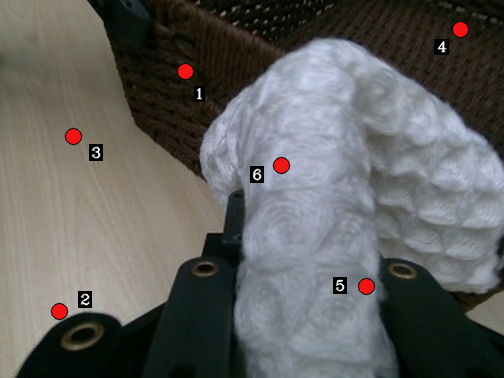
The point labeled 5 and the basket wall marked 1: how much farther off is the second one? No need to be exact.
The difference in camera distance, the basket wall marked 1 minus the point labeled 5, is 12 centimetres.
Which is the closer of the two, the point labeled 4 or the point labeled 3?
When the point labeled 4 and the point labeled 3 are compared by distance to the camera, the closer is the point labeled 3.
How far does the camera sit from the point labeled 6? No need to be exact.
The point labeled 6 has a depth from the camera of 7 centimetres.
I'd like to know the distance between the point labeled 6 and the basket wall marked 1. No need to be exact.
In the real scene, the point labeled 6 and the basket wall marked 1 are separated by 13 centimetres, point to point.
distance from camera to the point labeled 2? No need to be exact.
The point labeled 2 is at a depth of 19 centimetres.
